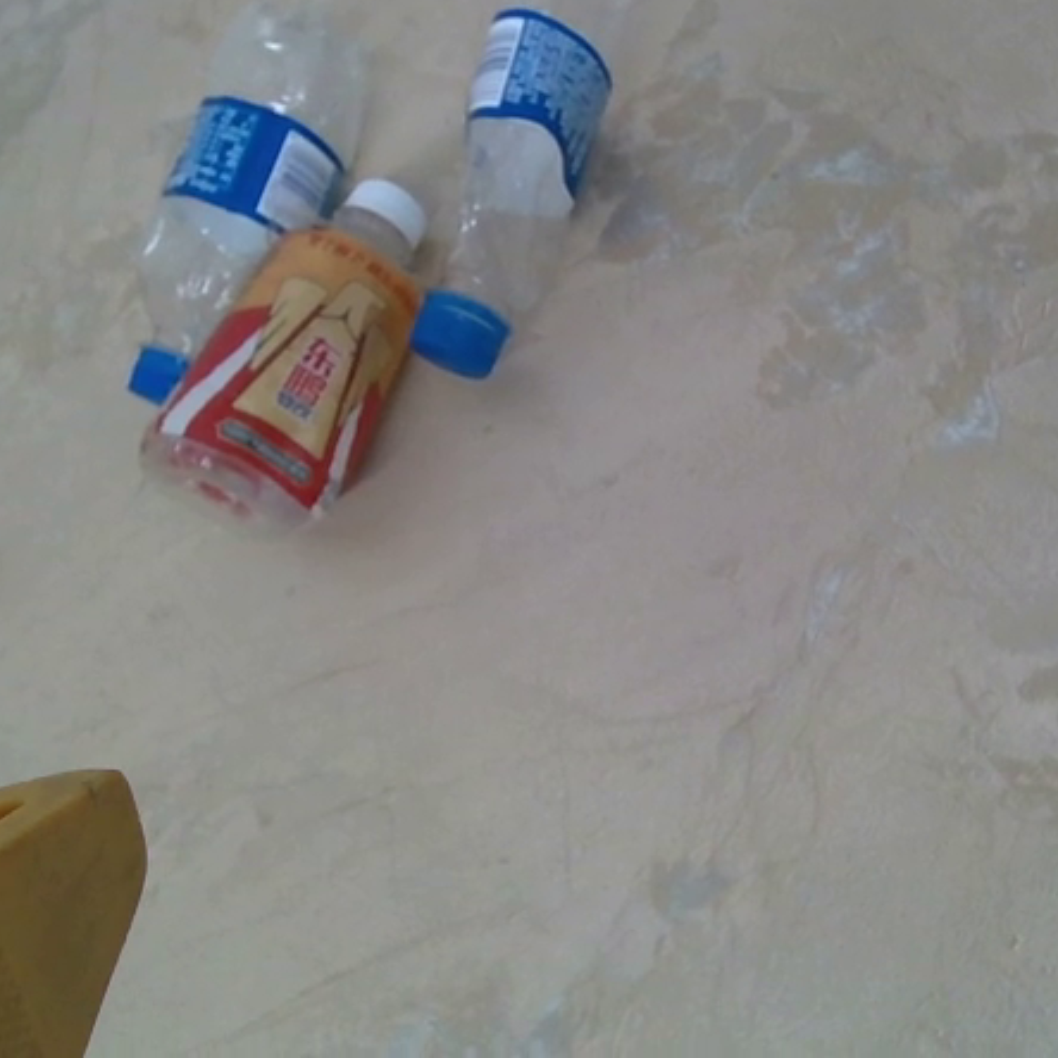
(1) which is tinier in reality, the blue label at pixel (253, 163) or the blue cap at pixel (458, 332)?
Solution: blue cap
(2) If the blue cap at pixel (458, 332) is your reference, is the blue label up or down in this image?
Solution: up
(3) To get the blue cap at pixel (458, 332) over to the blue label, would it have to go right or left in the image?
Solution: left
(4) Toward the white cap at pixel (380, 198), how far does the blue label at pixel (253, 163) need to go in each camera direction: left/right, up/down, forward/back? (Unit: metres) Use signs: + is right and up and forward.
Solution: [0.044, -0.011, 0.006]
